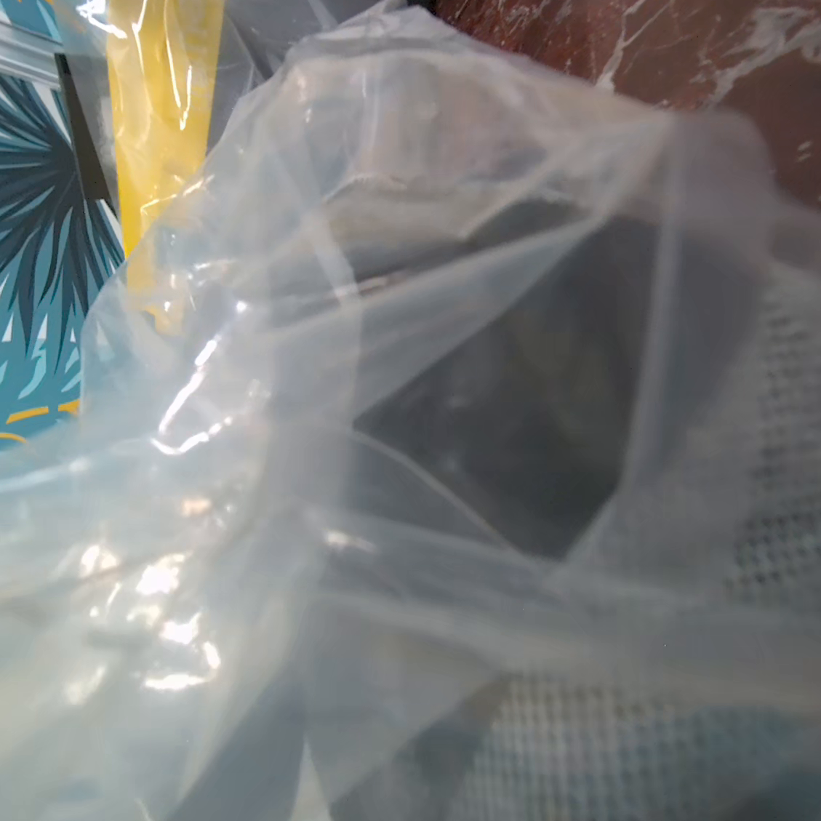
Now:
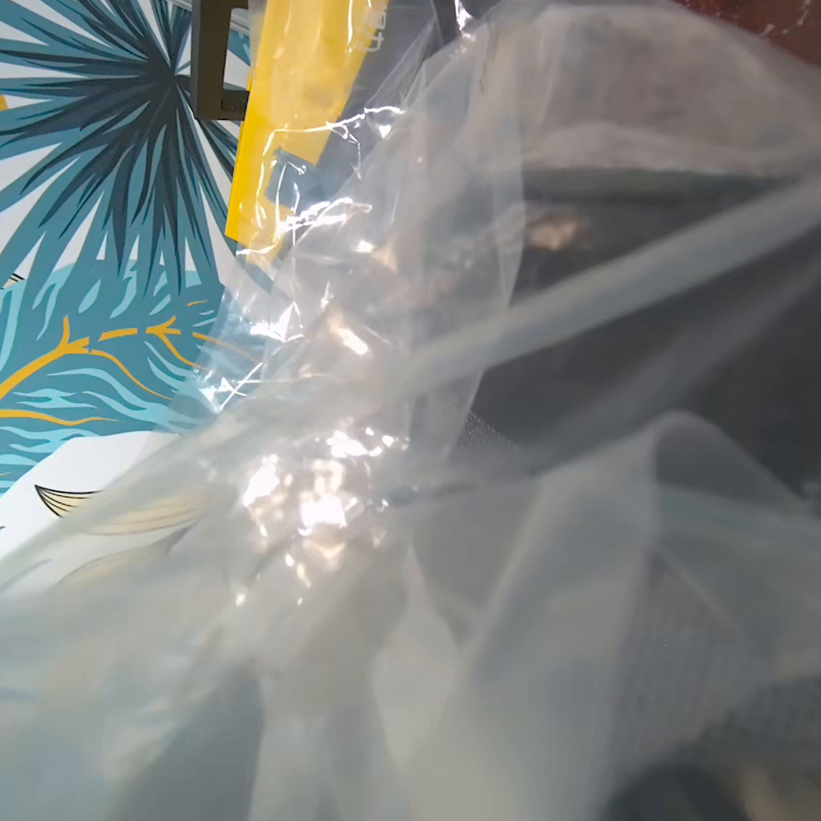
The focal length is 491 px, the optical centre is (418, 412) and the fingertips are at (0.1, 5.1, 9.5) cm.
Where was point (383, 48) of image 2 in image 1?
[218, 110]
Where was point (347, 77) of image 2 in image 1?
[197, 145]
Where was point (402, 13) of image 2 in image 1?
[228, 72]
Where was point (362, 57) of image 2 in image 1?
[206, 122]
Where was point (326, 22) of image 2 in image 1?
[154, 95]
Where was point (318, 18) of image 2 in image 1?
[146, 92]
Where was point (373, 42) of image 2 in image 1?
[210, 106]
